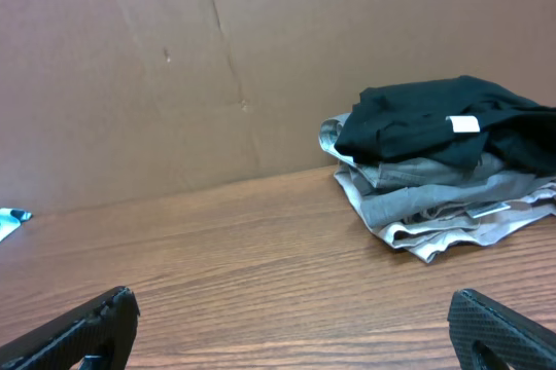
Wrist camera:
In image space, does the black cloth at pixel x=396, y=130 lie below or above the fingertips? Above.
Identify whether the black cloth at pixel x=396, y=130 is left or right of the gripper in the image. Right.
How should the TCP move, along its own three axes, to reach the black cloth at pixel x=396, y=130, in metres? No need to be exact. Right: 0.11 m, down: 0.03 m, forward: 0.29 m.
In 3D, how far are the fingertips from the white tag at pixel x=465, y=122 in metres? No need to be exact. Approximately 0.33 m.
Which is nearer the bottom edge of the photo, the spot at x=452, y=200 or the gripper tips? The gripper tips.
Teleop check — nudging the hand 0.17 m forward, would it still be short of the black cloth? Yep.
